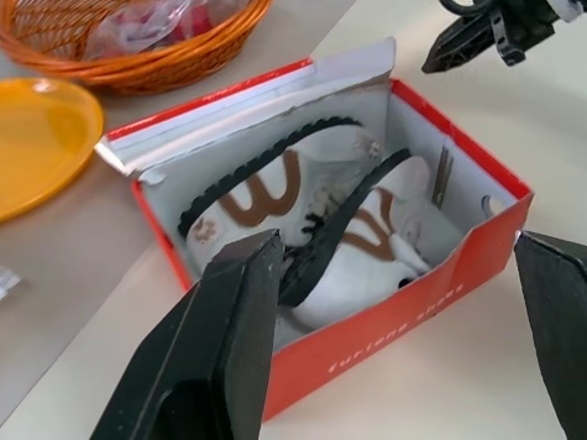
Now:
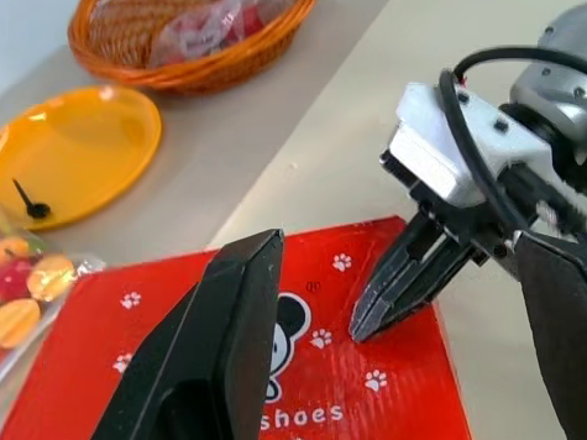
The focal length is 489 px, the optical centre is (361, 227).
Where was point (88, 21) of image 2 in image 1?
[15, 6]
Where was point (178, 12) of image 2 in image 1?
[120, 7]
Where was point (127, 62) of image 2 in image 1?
[59, 54]
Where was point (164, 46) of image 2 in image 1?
[102, 39]
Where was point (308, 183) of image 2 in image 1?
hidden
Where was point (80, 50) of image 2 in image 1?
[3, 35]
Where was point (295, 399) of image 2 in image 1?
hidden
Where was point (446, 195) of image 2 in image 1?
moved
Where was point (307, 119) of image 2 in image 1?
hidden
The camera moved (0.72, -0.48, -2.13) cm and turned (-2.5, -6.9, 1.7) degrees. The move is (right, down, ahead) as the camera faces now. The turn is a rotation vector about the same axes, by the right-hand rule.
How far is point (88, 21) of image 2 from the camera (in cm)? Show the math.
Match in image 1: (15, 6)
Lens distortion: too large to triangulate
Depth ≈ 51.1 cm
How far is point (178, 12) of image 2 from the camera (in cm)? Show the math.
Match in image 1: (120, 7)
Lens distortion: small
Without the rotation = (120, 7) rotated by (2.5, 6.9, -1.7) degrees = (179, -1)
Parallax in y = -1 − 12 = -13 px
Pixels from centre = -1 − 227 = -228 px
Depth = (focal length × move down − pixels from centre × move ahead) / parallax = (489 × (-0.48) − (-228) × (-2.13)) / (-13) = (-234.72 − 485.64) / (-13) = -720.36 / (-13) = 55.4 cm
